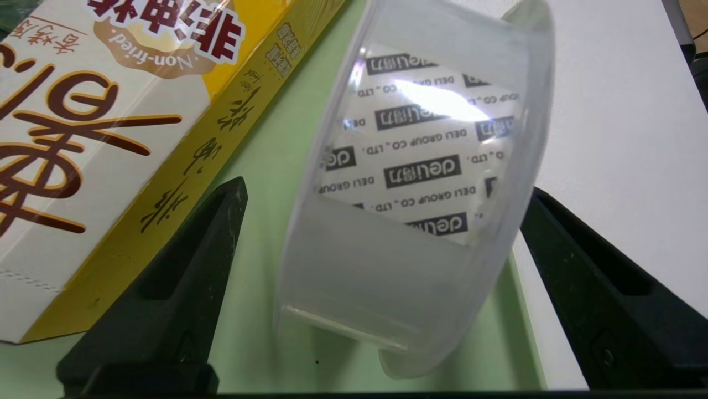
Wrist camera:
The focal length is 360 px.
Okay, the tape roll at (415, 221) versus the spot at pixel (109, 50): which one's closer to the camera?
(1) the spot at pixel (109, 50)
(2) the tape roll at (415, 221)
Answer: 2
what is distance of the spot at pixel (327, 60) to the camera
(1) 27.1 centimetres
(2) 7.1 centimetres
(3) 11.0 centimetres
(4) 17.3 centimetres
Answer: 4
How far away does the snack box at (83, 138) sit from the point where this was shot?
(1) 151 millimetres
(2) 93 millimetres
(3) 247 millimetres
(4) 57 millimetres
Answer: 2
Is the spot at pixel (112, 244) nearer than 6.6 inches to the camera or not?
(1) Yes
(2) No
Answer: 1
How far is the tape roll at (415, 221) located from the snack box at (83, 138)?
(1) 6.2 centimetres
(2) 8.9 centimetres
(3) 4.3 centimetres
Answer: 2
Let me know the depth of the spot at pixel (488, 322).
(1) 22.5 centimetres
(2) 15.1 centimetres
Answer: 2
